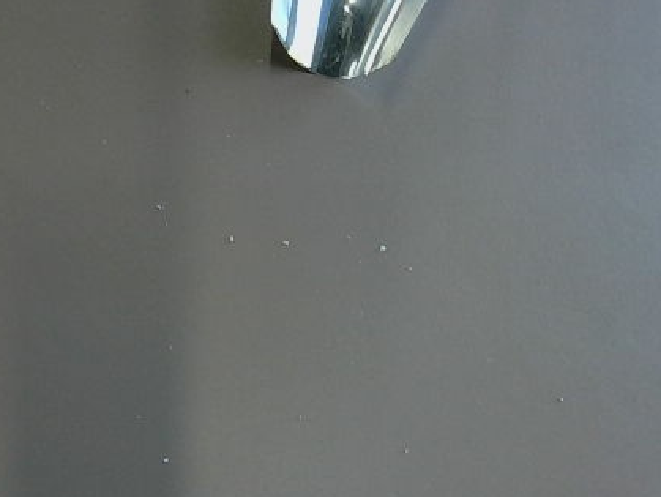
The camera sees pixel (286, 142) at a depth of 39 centimetres.
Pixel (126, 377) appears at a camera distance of 38 centimetres.
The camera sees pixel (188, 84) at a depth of 39 centimetres.
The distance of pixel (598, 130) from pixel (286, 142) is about 17 centimetres.
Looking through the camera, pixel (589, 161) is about 40 centimetres away.
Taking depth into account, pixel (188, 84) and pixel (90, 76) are 5 centimetres apart.
